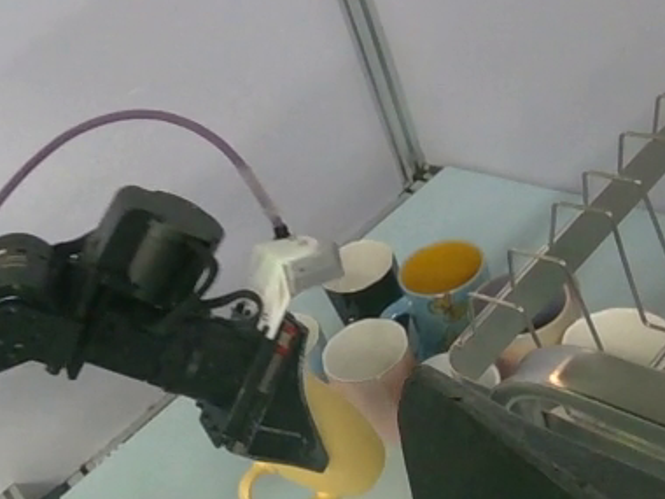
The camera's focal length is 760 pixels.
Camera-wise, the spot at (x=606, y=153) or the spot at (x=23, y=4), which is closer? The spot at (x=23, y=4)
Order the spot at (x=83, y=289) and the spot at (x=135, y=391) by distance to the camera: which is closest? The spot at (x=83, y=289)
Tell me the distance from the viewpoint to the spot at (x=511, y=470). ~10.3 cm
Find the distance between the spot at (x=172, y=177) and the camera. ~93.2 cm
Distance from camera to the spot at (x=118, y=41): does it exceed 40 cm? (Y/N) Y
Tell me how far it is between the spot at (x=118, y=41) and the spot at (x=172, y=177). ~17.9 cm
